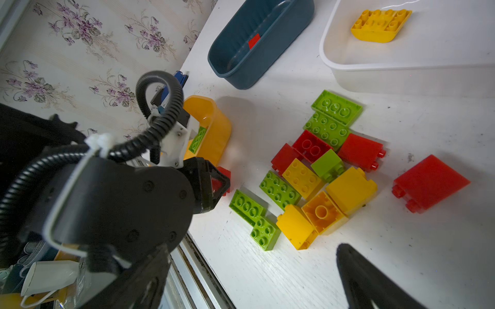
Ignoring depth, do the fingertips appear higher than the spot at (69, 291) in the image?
yes

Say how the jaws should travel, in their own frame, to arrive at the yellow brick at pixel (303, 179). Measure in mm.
74 right / 48 down / 132 forward

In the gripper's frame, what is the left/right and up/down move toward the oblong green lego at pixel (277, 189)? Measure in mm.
43 right / 76 down

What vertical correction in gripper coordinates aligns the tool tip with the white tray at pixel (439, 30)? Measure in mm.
118 up

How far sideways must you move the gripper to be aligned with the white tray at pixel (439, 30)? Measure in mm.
237 right

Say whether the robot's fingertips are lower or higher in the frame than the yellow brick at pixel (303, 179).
lower

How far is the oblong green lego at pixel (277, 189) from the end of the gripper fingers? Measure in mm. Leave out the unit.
172

